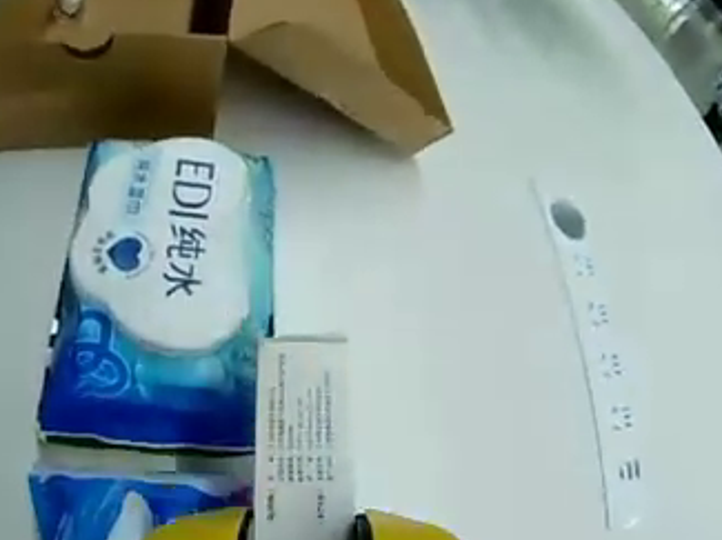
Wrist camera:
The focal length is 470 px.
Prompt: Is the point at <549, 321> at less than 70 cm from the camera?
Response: Yes.

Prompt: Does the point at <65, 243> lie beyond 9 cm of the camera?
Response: Yes.

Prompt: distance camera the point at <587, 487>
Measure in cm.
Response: 27.0 cm.

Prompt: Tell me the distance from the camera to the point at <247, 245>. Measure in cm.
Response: 19.7 cm.

